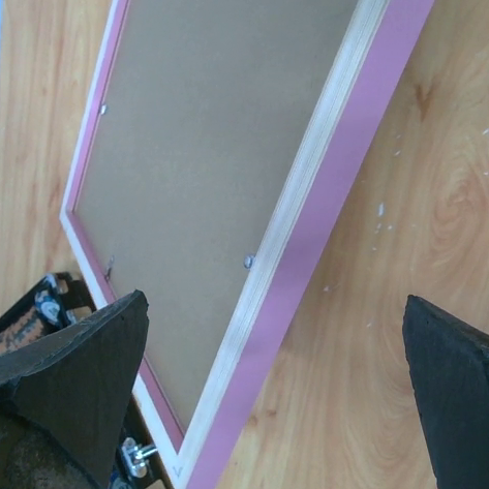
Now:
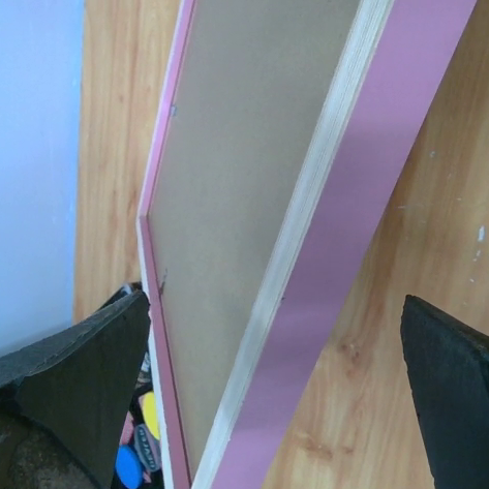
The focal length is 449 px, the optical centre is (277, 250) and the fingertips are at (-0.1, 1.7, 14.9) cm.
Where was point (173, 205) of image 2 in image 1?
[115, 195]
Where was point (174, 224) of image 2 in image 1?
[119, 213]
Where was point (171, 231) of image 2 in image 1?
[115, 220]
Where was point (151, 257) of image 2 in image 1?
[88, 248]
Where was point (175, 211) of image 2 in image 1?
[119, 200]
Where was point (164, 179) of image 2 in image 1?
[94, 167]
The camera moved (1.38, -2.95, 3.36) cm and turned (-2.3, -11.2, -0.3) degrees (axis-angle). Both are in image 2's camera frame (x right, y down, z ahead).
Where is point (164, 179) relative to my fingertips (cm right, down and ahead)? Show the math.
In image 1: (94, 167)
Lens distortion: small
Without the rotation = (94, 167) rotated by (2.3, 11.2, 0.3) degrees = (189, 153)
Disparity in y = 153 - 179 = -26 px
Pixels from centre = 153 - 250 = -97 px
Depth = (focal length * move down - pixels from centre * move ahead) / disparity = (449 * (-2.95) - (-97) * 3.36) / (-26) = (-1324.55 - (-325.92)) / (-26) = -998.63 / (-26) = 38.4 cm
Right of the camera = (x - centre x) * depth / focal length = (164 - 277) * 38.4 / 449 = -9.7 cm
Down from the camera = (y - centre y) * depth / focal length = (179 - 250) * 38.4 / 449 = -6.1 cm
From the fingertips = (right, down, depth) - fingertips = (-9.7, -6.1, 38.4) - (-0.1, 1.7, 14.9) = (-9.6, -7.8, 23.5) cm
Is that point where the fingertips would close? no
